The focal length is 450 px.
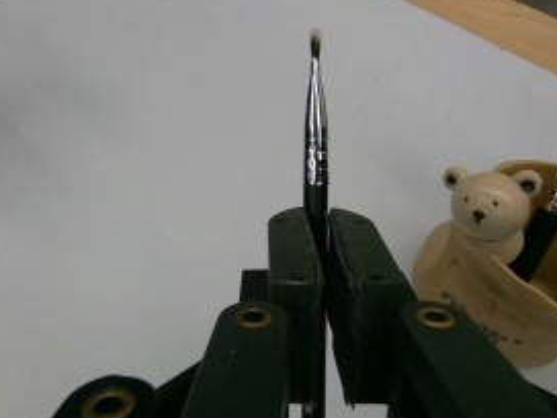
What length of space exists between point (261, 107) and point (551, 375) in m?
0.247

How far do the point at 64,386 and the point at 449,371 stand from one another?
23.1 cm

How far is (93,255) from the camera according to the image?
27.2cm

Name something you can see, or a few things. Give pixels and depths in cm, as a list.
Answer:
- thin brush (316,128): 9.1 cm

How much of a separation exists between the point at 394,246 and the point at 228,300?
0.336 ft

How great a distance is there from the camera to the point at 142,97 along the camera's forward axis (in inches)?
13.63

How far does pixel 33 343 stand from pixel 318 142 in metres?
0.227

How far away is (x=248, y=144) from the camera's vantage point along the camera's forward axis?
314 mm

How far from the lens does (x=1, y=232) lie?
284mm

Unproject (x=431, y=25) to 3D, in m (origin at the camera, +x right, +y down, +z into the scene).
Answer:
(0.128, -0.153, 0.375)

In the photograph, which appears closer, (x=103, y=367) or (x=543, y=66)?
(x=103, y=367)

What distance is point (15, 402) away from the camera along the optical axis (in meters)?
0.227

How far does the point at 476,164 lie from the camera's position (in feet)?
0.967

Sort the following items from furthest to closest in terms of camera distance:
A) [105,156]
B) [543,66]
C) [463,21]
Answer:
[463,21], [543,66], [105,156]

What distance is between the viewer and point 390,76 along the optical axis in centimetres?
34.5

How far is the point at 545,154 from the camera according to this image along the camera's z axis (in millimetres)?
296

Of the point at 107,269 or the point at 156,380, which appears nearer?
the point at 156,380

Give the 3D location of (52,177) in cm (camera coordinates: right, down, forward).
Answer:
(-15.7, -2.2, 30.7)
